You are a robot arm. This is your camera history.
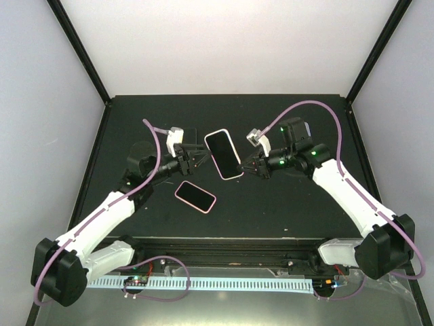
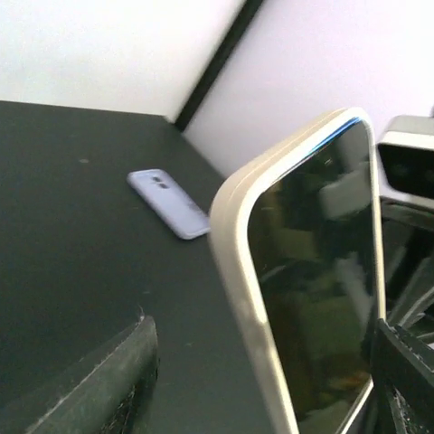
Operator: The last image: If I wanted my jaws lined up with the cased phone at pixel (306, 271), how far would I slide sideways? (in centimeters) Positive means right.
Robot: 1.4
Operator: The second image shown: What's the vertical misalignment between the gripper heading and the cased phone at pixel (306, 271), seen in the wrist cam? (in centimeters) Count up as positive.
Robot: 0.6
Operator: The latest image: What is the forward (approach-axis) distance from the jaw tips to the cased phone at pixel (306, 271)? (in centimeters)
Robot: 2.5
